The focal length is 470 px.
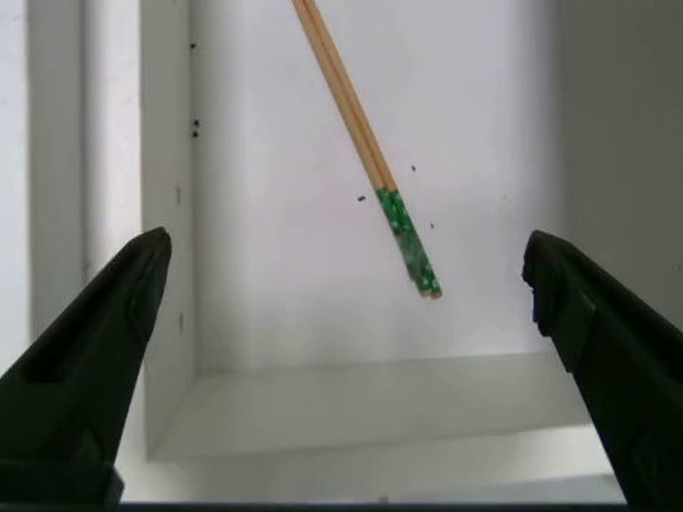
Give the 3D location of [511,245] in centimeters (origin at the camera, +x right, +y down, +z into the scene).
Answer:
(11.1, -0.7, 31.1)

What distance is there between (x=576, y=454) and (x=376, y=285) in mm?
152

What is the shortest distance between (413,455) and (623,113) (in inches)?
11.50

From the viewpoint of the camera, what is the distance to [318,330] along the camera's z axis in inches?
11.31

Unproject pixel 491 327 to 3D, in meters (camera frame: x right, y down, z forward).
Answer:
(0.096, 0.046, 0.306)

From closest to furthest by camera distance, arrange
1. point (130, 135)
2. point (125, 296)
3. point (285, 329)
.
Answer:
point (125, 296) → point (130, 135) → point (285, 329)

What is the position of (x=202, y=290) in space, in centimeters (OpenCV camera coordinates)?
(-8.4, 2.1, 27.7)

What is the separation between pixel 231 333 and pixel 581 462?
0.622 feet

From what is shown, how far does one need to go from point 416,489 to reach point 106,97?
0.161 meters

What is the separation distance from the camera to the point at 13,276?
10.4cm

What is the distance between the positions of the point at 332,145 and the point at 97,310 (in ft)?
0.747

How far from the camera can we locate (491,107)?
0.313m

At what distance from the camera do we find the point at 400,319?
0.297m

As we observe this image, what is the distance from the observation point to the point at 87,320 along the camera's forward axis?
0.272ft

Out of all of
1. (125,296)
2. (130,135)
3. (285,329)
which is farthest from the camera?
(285,329)

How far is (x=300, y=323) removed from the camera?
28.6 centimetres

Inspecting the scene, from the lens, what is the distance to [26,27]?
107 mm

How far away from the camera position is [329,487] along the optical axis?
0.151 metres

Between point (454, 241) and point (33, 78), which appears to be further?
point (454, 241)

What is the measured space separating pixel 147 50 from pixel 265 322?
0.555 ft

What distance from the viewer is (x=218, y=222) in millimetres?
281

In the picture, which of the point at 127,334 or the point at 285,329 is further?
the point at 285,329

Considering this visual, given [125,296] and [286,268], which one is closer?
[125,296]
